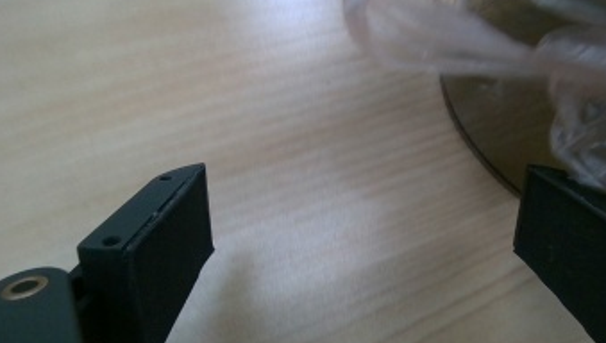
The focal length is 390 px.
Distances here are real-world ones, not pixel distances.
From the point at (120, 92) to the point at (503, 120) it is 14.0 cm.
Judging by eye, the point at (544, 224) is 7.9 cm from the camera.
The camera sees the point at (358, 215) at a depth of 12.5 cm.
In camera coordinates, the point at (417, 158) has a depth of 13.4 cm.
The distance from the camera to the point at (172, 49) minus the distance to the point at (358, 218) comes out to 4.2 cm.
The vector from the point at (417, 158) to the point at (358, 215) has a length of 3.0 cm.
Between the point at (172, 49) and the point at (544, 224), the distance is 15.0 cm.
Comparing the point at (503, 120) with the point at (120, 92), the object at greater depth is the point at (120, 92).
